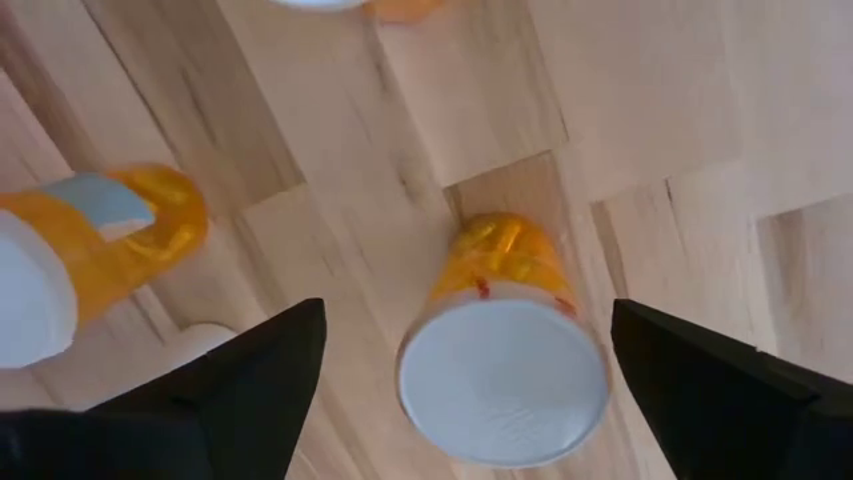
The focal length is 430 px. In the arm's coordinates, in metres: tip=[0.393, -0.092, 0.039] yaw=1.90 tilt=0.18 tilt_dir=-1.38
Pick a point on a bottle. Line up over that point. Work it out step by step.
Bottle: at (99, 228)
Going straight down, the gripper lands at: (475, 315)
Error right in the picture ~ -0.106 m
Error up in the picture ~ 0.017 m
Picture right, in the arm's axes = (cos(yaw), sin(yaw)) = (cos(1.90), sin(1.90)) = (-0.323, 0.946)
Picture up, in the arm's axes = (-sin(yaw), cos(yaw)) = (-0.946, -0.323)
Move = error right * picture right + error up * picture up = -0.106 * (-0.323, 0.946) + 0.017 * (-0.946, -0.323) = (0.018, -0.106) m
Target = tip + move = (0.393, -0.092) + (0.018, -0.106) = (0.411, -0.198) m
Length of the move = sqrt(0.018**2 + (-0.106)**2) = 0.108 m
Lined up before moving (within 0.02 m)? 0.108 >= 0.02, so no
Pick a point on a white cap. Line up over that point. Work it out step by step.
White cap: at (36, 288)
Going straight down, the gripper lands at: (475, 315)
Error right in the picture ~ -0.105 m
Error up in the picture ~ 0.007 m
Picture right, in the arm's axes = (cos(yaw), sin(yaw)) = (cos(1.90), sin(1.90)) = (-0.323, 0.946)
Picture up, in the arm's axes = (-sin(yaw), cos(yaw)) = (-0.946, -0.323)
Move = error right * picture right + error up * picture up = -0.105 * (-0.323, 0.946) + 0.007 * (-0.946, -0.323) = (0.027, -0.102) m
Target = tip + move = (0.393, -0.092) + (0.027, -0.102) = (0.420, -0.194) m
Length of the move = sqrt(0.027**2 + (-0.102)**2) = 0.106 m
Lined up before moving (within 0.02 m)? 0.106 >= 0.02, so no
